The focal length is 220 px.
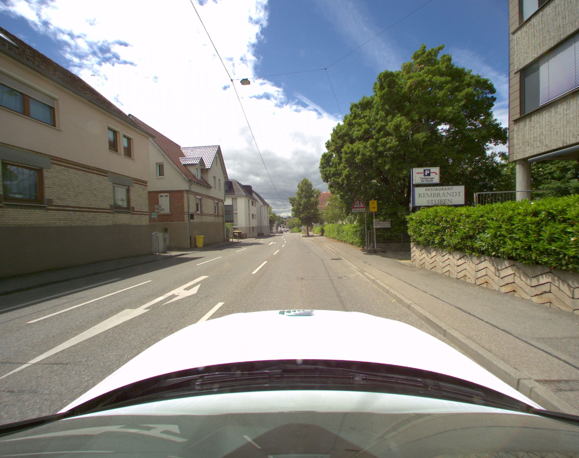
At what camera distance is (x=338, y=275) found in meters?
7.01

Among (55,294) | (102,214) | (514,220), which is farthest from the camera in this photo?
(102,214)

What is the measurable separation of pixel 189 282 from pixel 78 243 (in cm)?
740

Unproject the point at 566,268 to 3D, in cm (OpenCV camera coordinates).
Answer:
(415, 60, 329)

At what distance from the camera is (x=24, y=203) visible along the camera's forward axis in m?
7.89

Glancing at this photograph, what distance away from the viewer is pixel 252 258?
38.4ft

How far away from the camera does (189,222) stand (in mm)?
19144

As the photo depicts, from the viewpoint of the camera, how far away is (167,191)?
62.6ft

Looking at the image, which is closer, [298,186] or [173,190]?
[173,190]

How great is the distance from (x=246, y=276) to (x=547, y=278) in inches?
266

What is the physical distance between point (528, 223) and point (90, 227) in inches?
593

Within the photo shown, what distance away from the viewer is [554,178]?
13.3 metres

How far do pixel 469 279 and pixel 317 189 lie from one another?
36.9 metres

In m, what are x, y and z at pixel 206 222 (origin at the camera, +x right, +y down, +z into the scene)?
(-9.08, -0.52, 22.59)

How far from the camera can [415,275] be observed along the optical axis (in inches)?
246

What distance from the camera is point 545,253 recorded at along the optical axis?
3.53 meters

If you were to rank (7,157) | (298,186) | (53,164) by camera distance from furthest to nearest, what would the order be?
(298,186)
(53,164)
(7,157)

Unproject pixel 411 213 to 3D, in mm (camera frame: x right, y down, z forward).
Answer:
(4205, -484, 7706)

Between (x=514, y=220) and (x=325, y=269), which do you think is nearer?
(x=514, y=220)

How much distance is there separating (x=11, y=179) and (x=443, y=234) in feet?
48.0

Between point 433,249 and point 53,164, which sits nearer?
point 433,249

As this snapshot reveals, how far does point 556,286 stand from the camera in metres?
3.45

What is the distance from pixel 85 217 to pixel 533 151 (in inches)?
700
